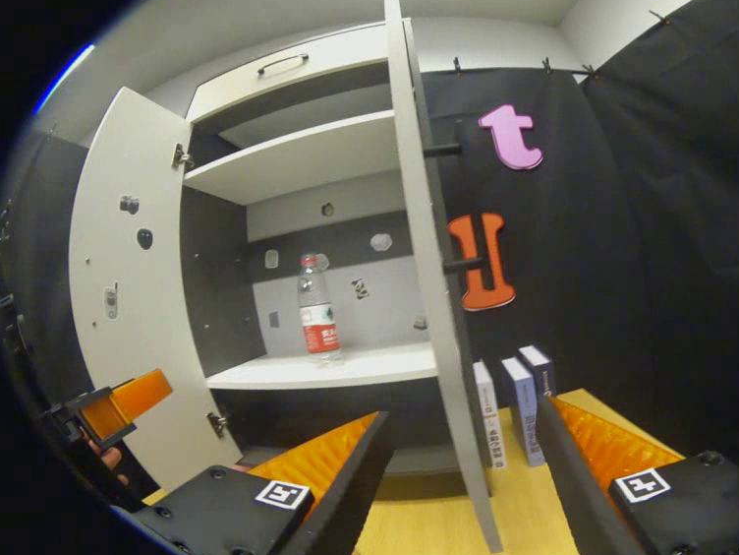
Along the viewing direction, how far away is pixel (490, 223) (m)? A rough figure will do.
0.82 meters.

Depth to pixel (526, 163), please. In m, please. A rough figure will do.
0.80 meters.

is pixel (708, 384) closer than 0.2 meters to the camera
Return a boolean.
False

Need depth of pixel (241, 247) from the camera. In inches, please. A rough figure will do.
30 inches.

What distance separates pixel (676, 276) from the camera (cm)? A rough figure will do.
55 centimeters.

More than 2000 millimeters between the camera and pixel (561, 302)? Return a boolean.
False

